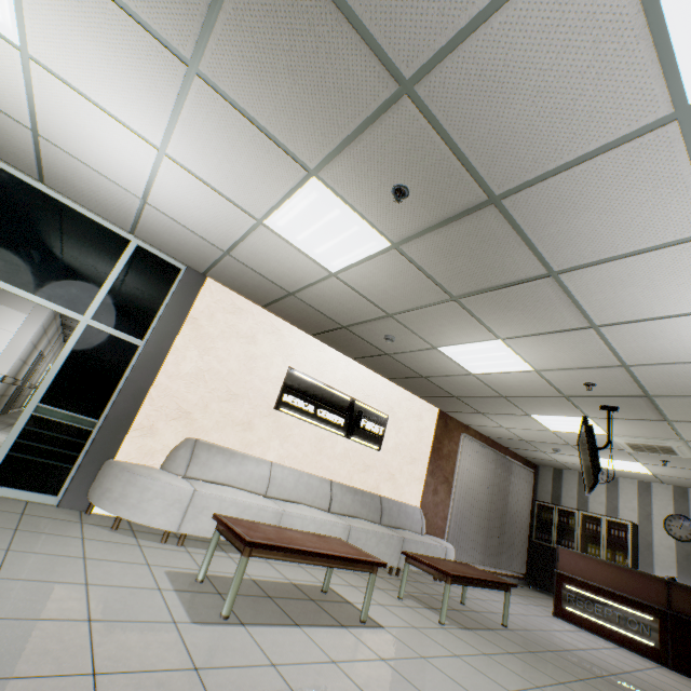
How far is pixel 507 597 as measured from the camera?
4770 millimetres

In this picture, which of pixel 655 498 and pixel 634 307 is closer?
pixel 634 307

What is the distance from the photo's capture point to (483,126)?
6.86 feet

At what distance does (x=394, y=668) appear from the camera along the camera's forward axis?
2574mm

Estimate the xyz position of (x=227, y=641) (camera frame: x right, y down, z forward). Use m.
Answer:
(-0.77, 1.92, 2.24)

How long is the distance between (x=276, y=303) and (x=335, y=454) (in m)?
2.88

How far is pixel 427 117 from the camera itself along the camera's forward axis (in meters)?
2.14

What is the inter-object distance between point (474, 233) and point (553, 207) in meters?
0.59

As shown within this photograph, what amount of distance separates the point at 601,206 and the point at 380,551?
17.5ft

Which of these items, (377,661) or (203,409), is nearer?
(377,661)

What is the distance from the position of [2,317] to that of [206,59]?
9328 millimetres

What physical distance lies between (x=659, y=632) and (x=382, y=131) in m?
8.04

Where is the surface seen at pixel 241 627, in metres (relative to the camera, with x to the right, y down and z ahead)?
(-0.75, 2.02, 2.47)

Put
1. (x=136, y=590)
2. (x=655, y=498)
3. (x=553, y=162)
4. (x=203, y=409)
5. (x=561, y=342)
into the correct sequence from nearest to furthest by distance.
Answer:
(x=553, y=162)
(x=136, y=590)
(x=561, y=342)
(x=203, y=409)
(x=655, y=498)

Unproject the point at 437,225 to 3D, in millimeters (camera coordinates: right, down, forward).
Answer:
(783, -1021, 2930)

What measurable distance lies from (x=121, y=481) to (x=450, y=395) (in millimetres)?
5593

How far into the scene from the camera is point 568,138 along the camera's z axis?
2014 mm

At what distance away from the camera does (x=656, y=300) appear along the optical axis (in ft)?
9.78

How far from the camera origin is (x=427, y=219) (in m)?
2.89

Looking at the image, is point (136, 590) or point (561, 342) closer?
point (136, 590)

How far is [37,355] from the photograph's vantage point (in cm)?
1092

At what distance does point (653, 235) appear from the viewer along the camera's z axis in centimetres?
243

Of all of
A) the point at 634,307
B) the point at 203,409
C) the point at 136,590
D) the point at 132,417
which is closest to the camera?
the point at 136,590
